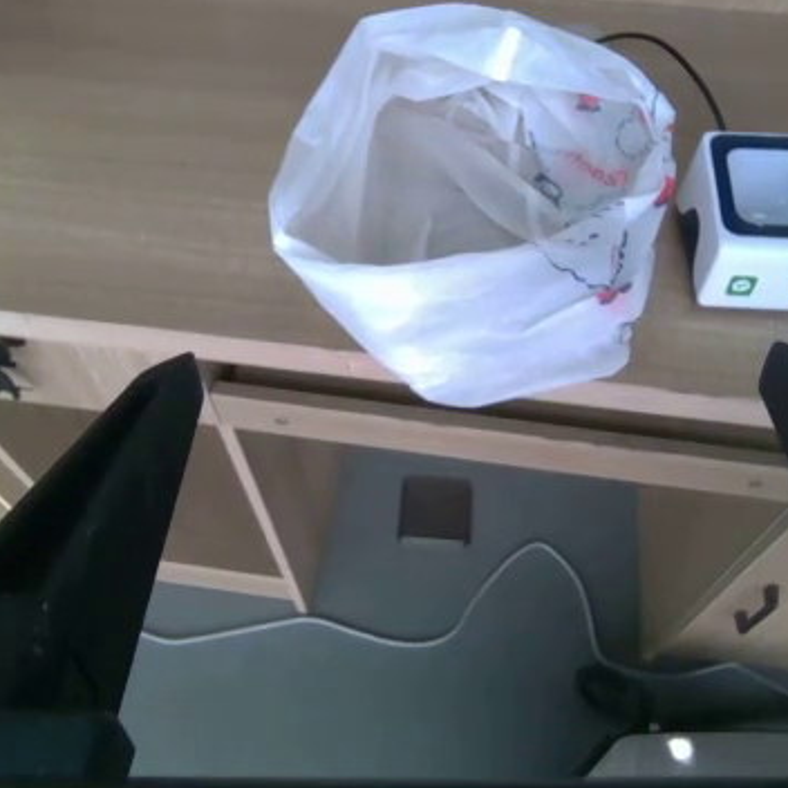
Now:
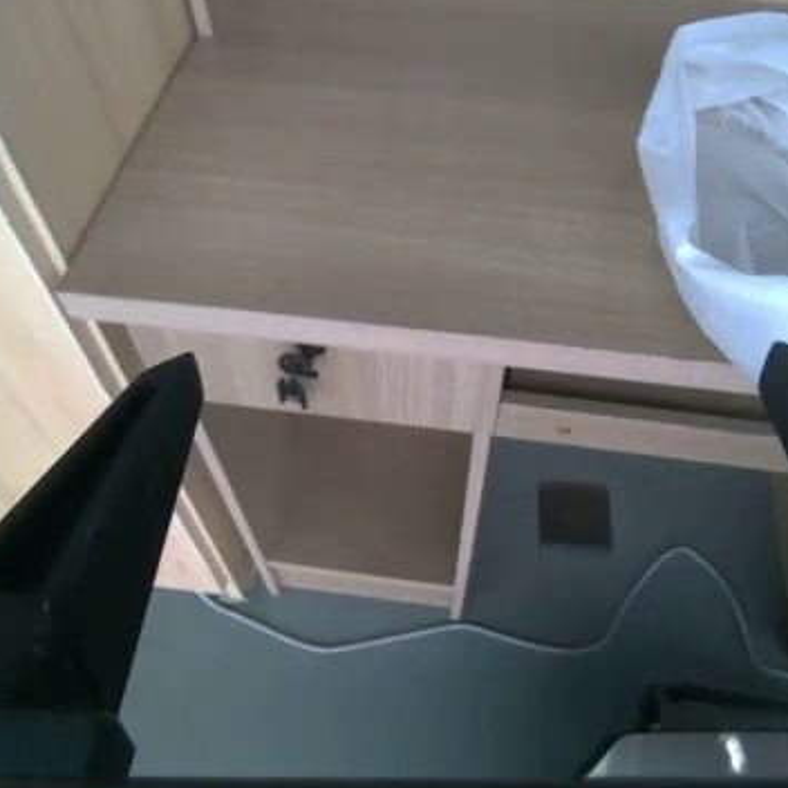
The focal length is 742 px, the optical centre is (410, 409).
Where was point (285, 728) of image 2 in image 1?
[125, 717]
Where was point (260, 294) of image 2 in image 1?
out of view
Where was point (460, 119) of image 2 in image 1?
[194, 113]
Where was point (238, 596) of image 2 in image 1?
hidden
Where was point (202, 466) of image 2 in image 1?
[1, 456]
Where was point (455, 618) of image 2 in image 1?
[302, 612]
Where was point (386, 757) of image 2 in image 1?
[220, 747]
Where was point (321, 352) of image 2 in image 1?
[21, 344]
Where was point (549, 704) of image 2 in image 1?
[387, 696]
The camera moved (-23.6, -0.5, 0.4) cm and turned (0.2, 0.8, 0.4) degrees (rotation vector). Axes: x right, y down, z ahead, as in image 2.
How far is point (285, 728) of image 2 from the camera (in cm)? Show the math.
Match in image 1: (125, 717)
Lens distortion: small
With the camera's turn undone = (125, 717) rotated by (-0.2, -0.8, -0.4) degrees = (115, 724)
Disparity in x = 115 - 285 = -170 px
Pixels from centre = 115 - 410 = -295 px
Depth = (focal length * move right - pixels from centre * move ahead) / disparity = (742 * (-23.6) - (-295) * 0.4) / (-170) = (-17511.2 - (-118)) / (-170) = -17393.2 / (-170) = 102.3 cm
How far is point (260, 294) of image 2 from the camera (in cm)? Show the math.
Match in image 1: out of view, so can't triangulate
Depth by eye: about 50.5 cm
